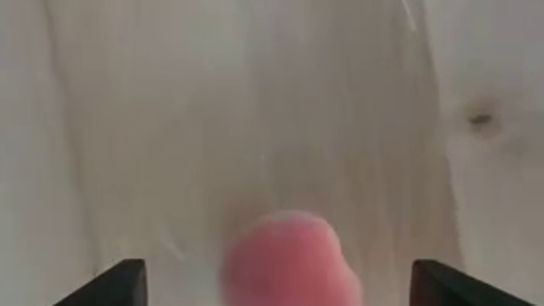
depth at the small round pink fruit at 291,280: 0.132m
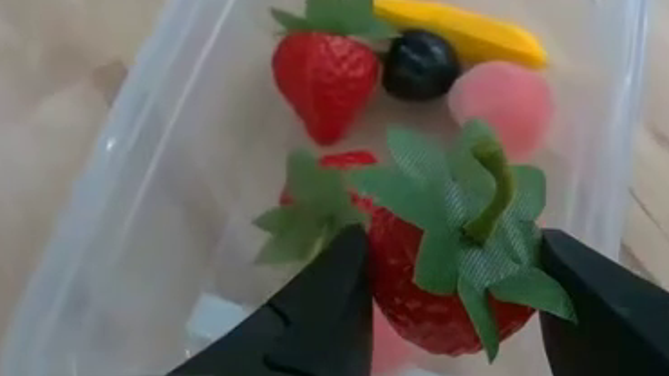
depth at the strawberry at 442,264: 0.089m
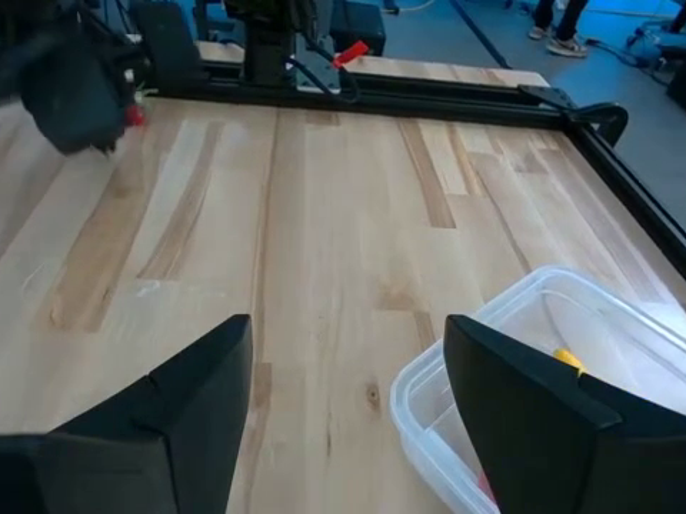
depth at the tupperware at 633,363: 0.323m
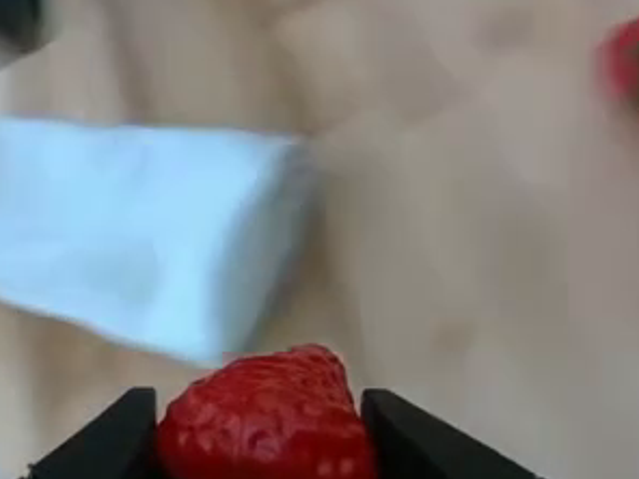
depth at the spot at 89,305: 0.320m
